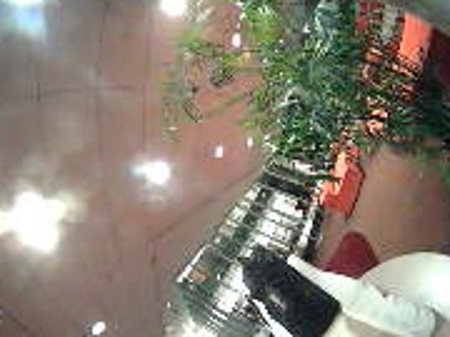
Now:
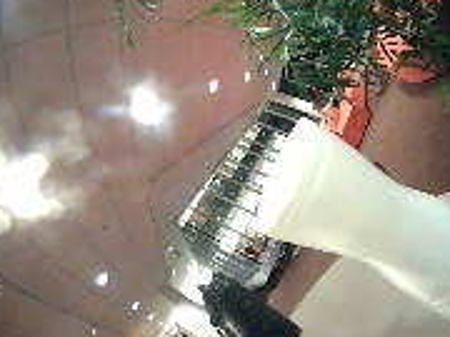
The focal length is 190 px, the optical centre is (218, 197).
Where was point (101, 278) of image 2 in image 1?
[97, 326]
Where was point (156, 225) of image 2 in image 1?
[156, 282]
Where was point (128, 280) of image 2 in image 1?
[124, 333]
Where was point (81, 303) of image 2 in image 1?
out of view
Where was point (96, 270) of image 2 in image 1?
[93, 318]
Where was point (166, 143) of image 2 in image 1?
[172, 201]
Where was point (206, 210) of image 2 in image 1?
[206, 268]
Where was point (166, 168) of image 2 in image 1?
[171, 225]
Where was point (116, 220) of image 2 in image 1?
[119, 272]
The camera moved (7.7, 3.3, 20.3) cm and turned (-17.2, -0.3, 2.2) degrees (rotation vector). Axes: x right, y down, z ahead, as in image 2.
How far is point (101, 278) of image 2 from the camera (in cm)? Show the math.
Same point in image 1: (97, 326)
Lens distortion: too large to triangulate
Depth ≈ 308.5 cm
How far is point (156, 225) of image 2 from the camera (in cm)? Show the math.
Same point in image 1: (156, 282)
Lens distortion: too large to triangulate
Depth ≈ 404.2 cm
